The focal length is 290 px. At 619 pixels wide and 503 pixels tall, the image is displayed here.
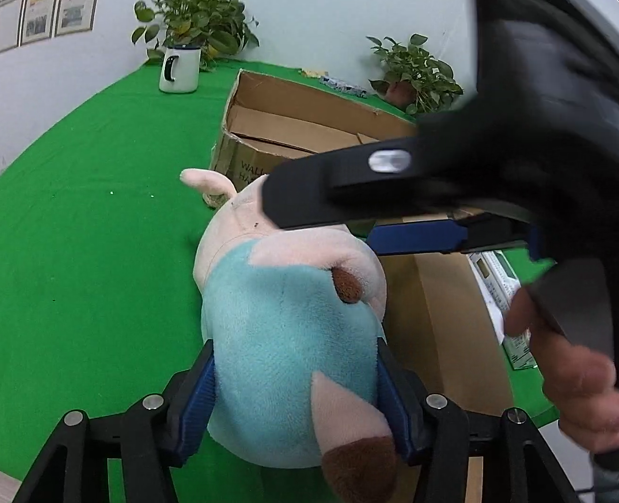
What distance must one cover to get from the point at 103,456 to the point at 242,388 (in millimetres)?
57

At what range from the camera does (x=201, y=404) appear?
0.08 metres

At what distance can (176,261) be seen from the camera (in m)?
0.25

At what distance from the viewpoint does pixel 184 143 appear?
1.244ft

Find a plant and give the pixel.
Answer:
(205, 21)

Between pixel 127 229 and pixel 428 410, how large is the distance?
0.944 feet

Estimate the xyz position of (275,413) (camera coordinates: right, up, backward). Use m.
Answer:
(-0.012, -0.059, -0.094)

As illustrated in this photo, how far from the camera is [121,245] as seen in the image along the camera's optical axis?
0.24 metres

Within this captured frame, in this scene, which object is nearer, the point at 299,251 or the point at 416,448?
the point at 416,448

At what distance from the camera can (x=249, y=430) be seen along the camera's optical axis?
9.5cm

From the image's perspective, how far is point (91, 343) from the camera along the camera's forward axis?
169 mm

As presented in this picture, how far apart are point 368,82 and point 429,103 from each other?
0.29 metres

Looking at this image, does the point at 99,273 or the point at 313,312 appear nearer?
the point at 313,312

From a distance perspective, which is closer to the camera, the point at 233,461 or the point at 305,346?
the point at 305,346

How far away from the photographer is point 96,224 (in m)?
0.24

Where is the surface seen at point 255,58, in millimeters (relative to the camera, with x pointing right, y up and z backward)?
(-236, 893, -1121)

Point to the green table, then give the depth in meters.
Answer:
[58, 270], 0.192 meters

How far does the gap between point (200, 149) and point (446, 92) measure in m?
1.17

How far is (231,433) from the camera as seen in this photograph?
99mm

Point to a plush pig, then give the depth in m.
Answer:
(290, 364), 0.098 m
